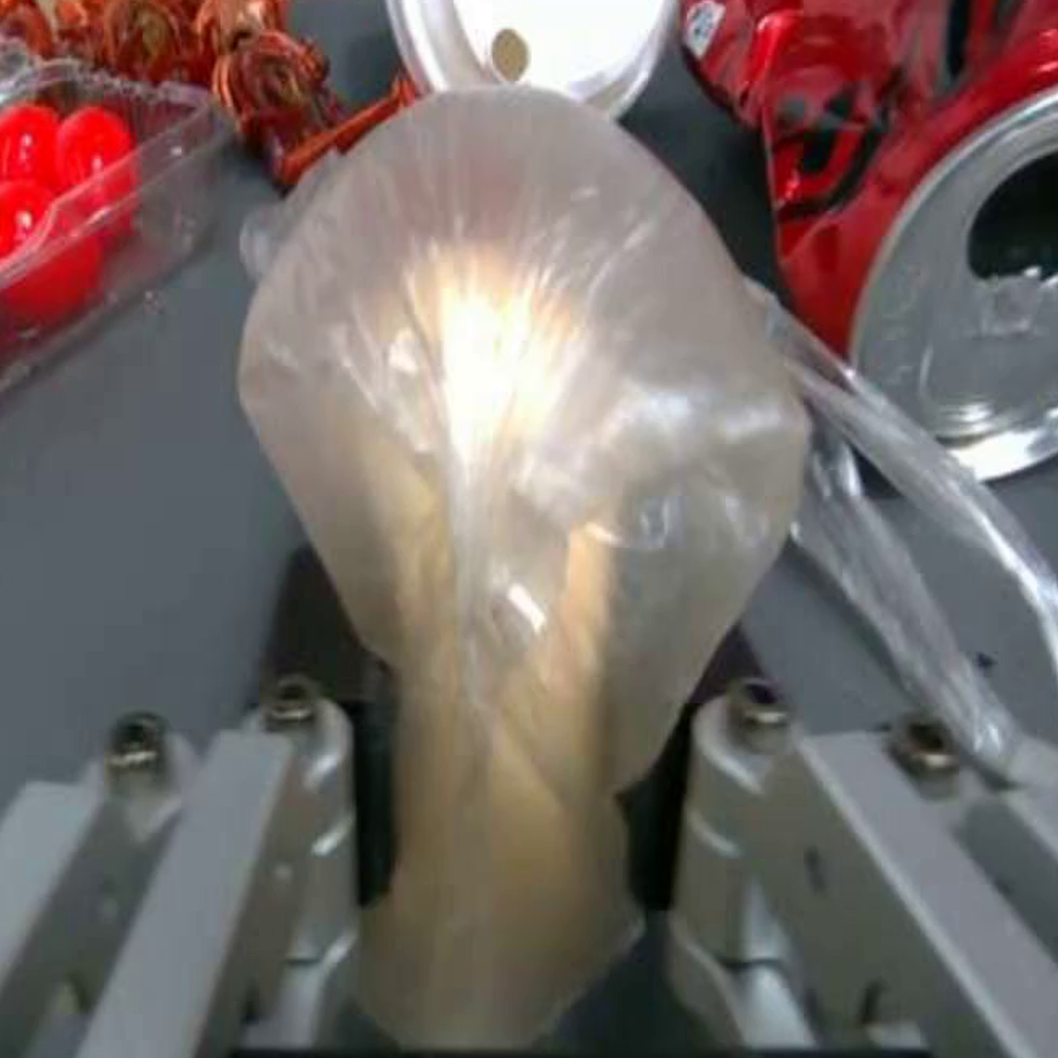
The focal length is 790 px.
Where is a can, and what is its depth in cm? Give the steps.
Position in the image: (563, 8)
Edge pixels: (389, 21), (673, 21)
Size in the image = 673 - 389 = 284 px
Physical size ≈ 8.0 cm
Distance from the camera = focal length × physical size / size in the image = 790 × 8.0 / 284 = 22.3 cm
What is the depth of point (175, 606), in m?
0.152
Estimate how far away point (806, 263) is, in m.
0.135
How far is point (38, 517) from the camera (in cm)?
17.6
